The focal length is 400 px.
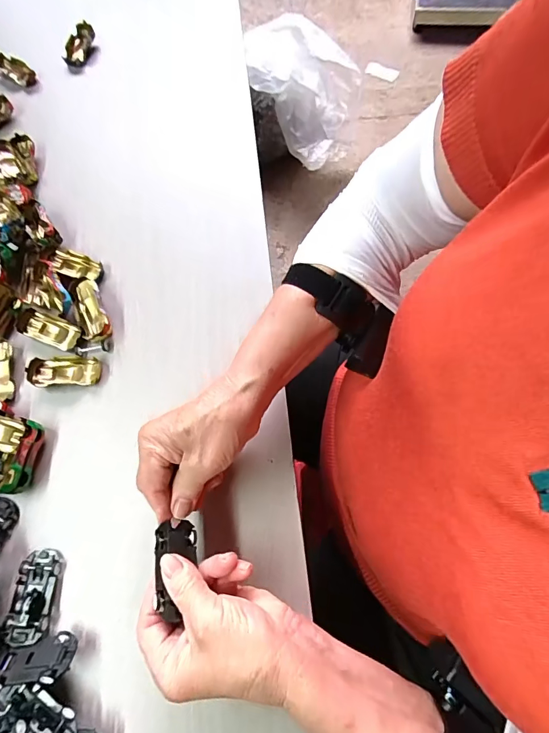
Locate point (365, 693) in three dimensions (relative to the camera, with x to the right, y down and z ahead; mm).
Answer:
(56, 202, 249)

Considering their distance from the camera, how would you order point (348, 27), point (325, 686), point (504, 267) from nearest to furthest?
point (504, 267) → point (325, 686) → point (348, 27)

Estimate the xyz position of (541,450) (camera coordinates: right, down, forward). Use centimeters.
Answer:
(11.0, 3.5, 16.6)

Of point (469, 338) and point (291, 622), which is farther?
point (291, 622)

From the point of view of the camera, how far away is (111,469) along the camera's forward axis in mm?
377

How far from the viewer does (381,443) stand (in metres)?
0.263

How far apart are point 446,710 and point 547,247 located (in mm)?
278

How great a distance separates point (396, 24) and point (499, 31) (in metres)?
2.069

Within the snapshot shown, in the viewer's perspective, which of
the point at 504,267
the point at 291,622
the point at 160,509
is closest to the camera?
the point at 504,267

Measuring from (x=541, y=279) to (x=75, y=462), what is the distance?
38.1 cm

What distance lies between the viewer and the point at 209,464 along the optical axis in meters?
0.285

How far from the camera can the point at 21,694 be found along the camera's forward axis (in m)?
0.293

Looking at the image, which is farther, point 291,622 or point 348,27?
point 348,27

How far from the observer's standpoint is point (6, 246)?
0.420 m

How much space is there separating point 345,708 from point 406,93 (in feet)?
6.299

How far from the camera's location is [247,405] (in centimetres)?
29.2

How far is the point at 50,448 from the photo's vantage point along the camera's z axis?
1.237ft

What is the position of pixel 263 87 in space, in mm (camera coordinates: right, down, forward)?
(-32, -810, 1172)

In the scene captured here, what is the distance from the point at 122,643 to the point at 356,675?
188 millimetres

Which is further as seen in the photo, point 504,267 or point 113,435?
point 113,435

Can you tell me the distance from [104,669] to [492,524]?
1.030ft

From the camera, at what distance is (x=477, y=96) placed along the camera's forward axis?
0.211 m

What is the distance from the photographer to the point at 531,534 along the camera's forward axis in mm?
168
